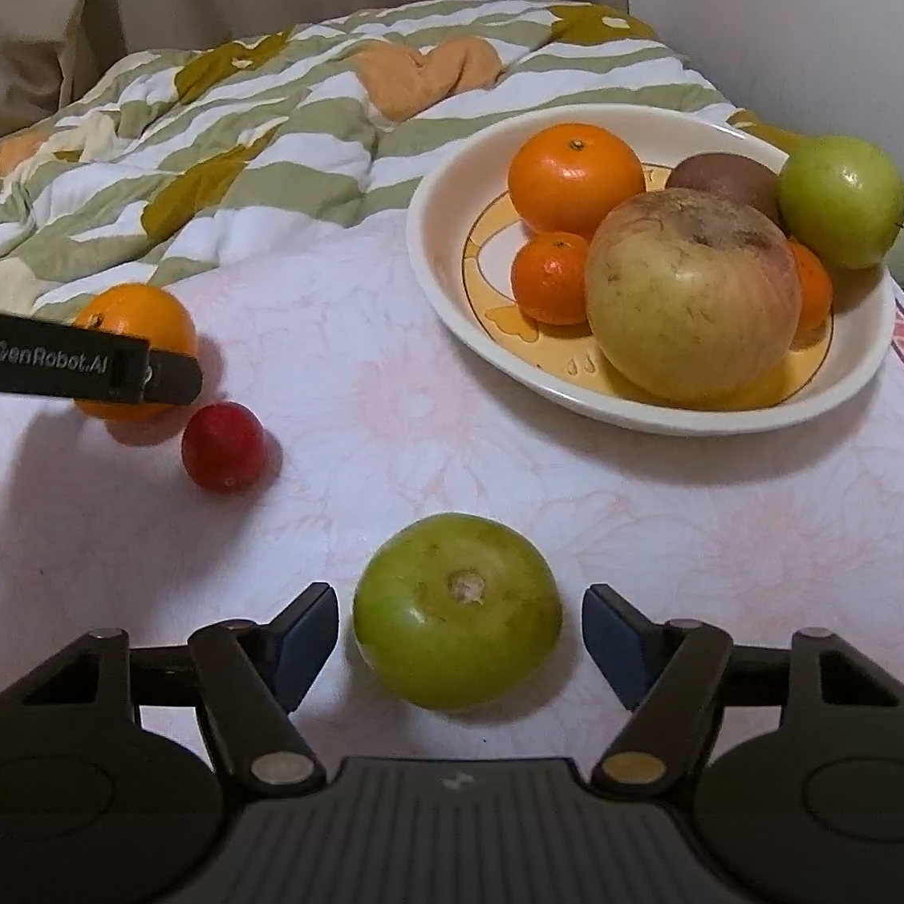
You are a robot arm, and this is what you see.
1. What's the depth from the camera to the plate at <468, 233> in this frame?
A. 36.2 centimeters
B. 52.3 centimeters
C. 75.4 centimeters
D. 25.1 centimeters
D.
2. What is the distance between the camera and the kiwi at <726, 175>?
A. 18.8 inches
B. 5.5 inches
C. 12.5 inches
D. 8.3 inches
D.
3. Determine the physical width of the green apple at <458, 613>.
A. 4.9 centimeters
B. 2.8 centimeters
A.
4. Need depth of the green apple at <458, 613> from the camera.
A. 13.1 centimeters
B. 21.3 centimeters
A.
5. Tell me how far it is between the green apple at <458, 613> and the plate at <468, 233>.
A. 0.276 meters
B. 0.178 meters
B.
